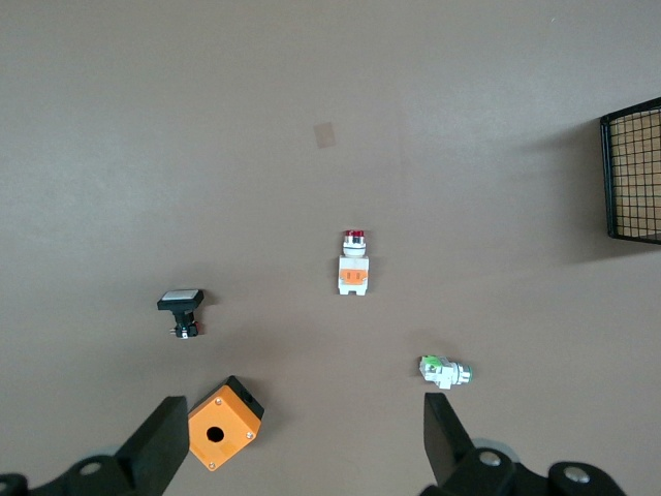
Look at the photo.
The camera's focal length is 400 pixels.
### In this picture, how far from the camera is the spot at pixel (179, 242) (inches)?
roughly 20.7 inches

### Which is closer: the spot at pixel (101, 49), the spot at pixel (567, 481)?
the spot at pixel (567, 481)

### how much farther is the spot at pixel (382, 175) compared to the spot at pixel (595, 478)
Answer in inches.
roughly 16.5 inches

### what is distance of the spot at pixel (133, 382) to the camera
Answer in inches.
roughly 21.9 inches

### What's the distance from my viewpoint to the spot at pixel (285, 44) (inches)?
roughly 19.3 inches

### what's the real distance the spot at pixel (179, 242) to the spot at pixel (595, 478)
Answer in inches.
roughly 20.2 inches

